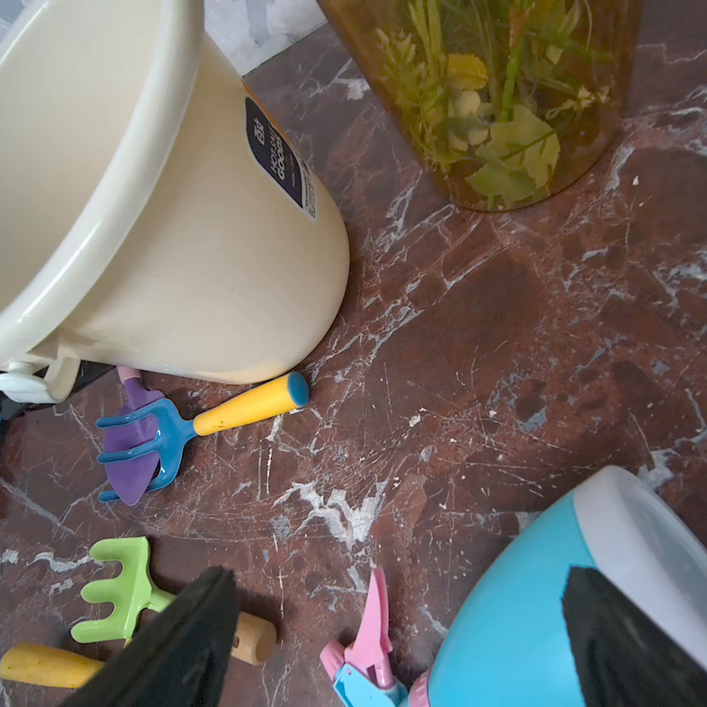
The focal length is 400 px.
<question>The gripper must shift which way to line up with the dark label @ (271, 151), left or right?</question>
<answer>Left.</answer>
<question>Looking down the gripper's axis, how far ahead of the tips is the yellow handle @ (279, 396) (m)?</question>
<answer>About 0.188 meters.</answer>
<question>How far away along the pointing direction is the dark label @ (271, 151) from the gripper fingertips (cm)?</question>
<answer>About 17.9 centimeters.</answer>
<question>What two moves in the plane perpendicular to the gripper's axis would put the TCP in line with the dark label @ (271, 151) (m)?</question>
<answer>Left: 0.071 meters and up: 0.084 meters.</answer>
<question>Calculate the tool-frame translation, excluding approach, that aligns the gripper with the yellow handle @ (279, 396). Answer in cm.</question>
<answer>Left: 9.0 centimeters and down: 6.8 centimeters.</answer>
